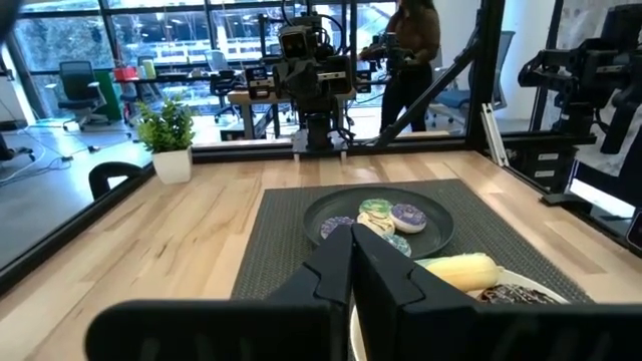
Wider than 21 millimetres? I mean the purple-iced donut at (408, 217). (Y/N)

Y

